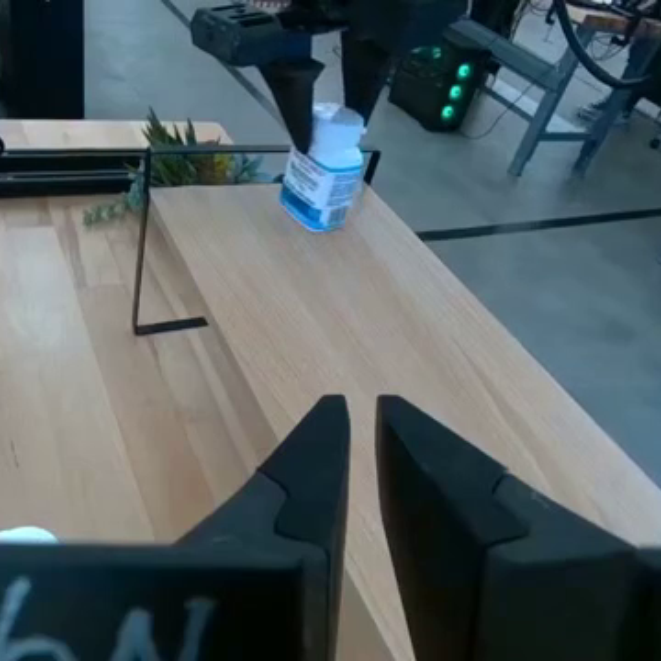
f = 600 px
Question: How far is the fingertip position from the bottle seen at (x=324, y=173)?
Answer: 347 millimetres

